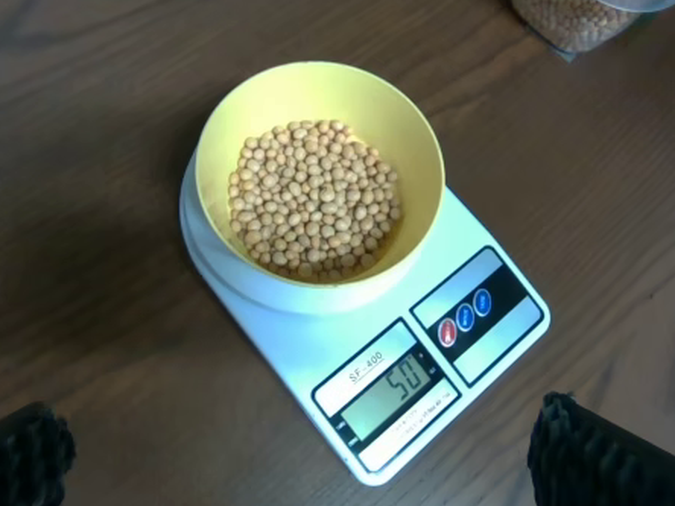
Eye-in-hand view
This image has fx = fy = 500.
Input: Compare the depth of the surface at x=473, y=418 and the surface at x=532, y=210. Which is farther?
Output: I'd go with the surface at x=532, y=210.
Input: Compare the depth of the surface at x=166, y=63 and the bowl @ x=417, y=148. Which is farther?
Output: I'd go with the surface at x=166, y=63.
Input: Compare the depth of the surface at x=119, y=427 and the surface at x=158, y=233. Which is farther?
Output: I'd go with the surface at x=158, y=233.
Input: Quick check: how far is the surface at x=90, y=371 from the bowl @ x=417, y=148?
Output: About 215 mm apart.
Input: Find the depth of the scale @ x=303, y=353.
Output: The scale @ x=303, y=353 sits about 265 mm away.
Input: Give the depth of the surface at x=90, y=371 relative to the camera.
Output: Close to 265 mm.
